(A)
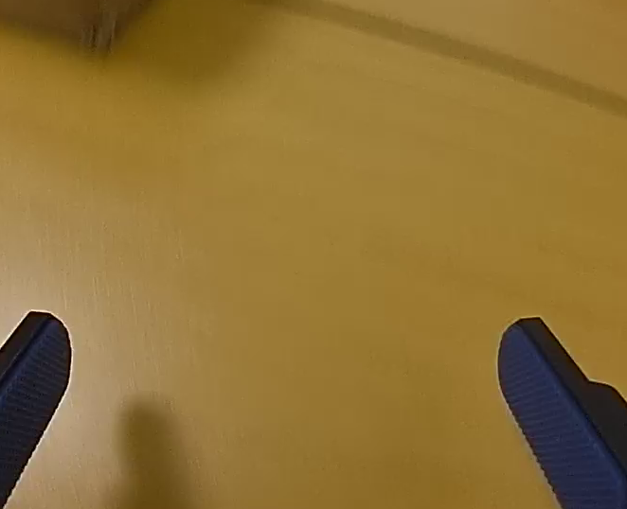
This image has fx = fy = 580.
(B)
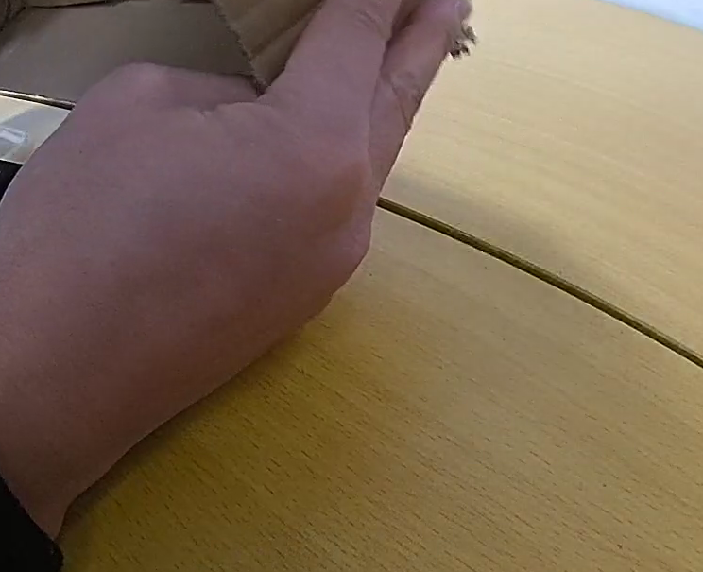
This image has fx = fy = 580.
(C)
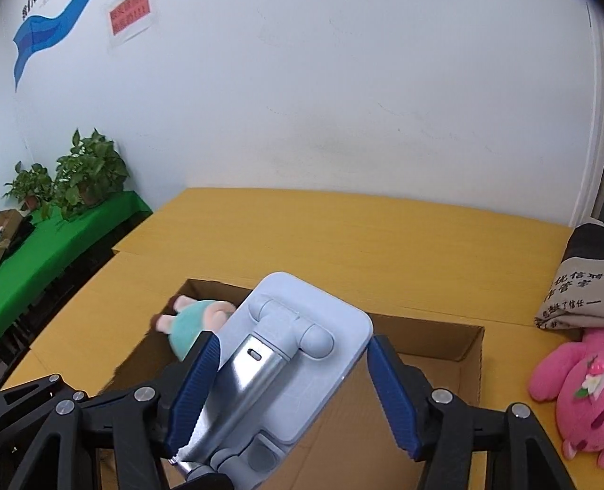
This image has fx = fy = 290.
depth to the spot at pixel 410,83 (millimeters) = 590
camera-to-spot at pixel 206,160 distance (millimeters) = 940
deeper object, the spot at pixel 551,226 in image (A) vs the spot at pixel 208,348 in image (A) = spot at pixel 551,226 in image (A)
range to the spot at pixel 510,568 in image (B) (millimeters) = 115
